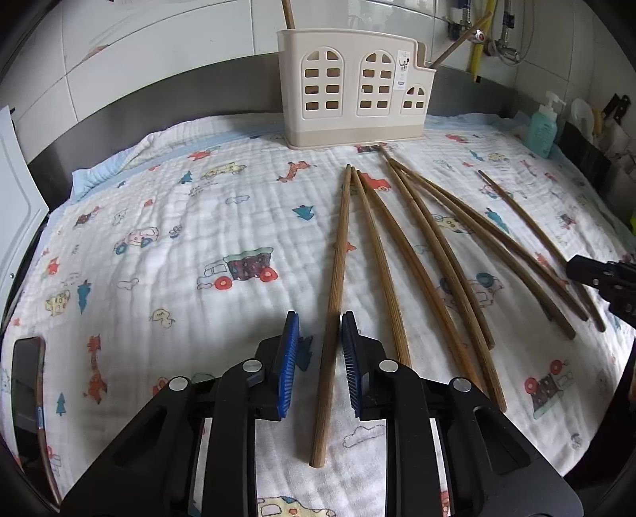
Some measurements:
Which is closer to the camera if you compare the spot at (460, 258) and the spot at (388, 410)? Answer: The spot at (388, 410).
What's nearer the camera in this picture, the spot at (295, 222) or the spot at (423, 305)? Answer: The spot at (423, 305).
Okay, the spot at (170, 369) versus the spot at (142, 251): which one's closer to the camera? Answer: The spot at (170, 369).
